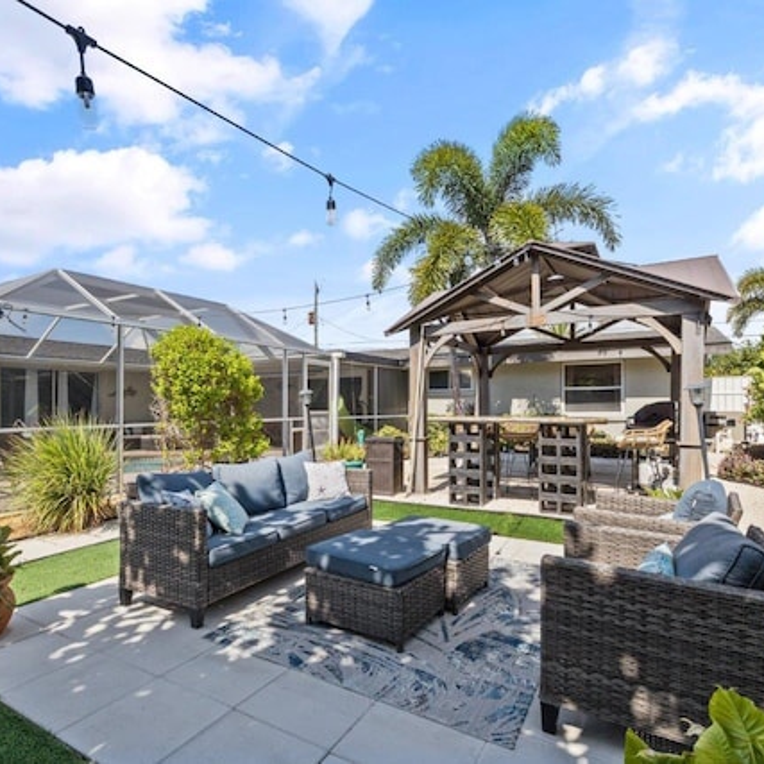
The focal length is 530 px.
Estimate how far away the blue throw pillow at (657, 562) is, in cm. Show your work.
Opposite edges: (636, 568), (674, 568)
Actual size ~ 20.0 cm
Apparent size = 674 - 636 = 38 px
Depth = focal length * actual size / apparent size = 530 * 20.0 / 38 = 278.9 cm
